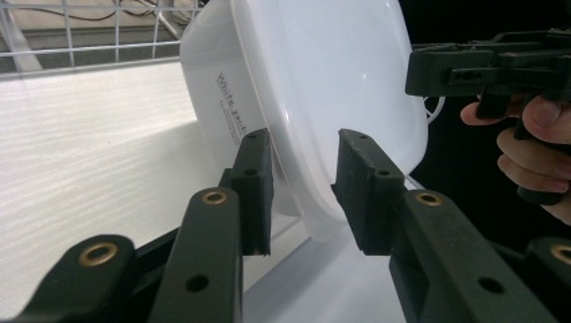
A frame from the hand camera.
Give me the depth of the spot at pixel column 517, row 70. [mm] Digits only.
151
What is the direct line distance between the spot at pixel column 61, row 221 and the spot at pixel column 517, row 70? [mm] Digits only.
389
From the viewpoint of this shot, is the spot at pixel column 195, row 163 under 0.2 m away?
no
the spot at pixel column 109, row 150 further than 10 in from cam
yes
